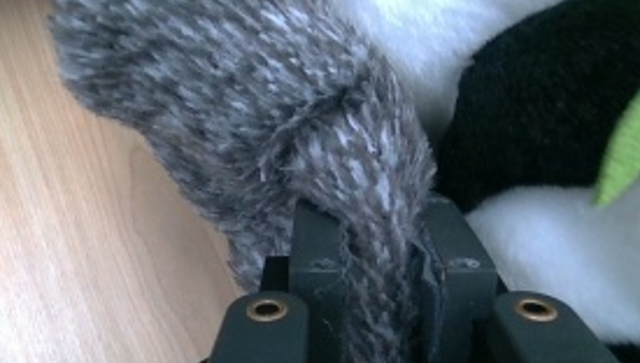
> depth of point x=557, y=194
In cm, please.
10.8 cm
> depth of point x=617, y=94
In cm, please.
10.0 cm
> depth of point x=629, y=157
In cm, please.
8.1 cm
> depth of point x=343, y=152
In cm, please.
8.7 cm
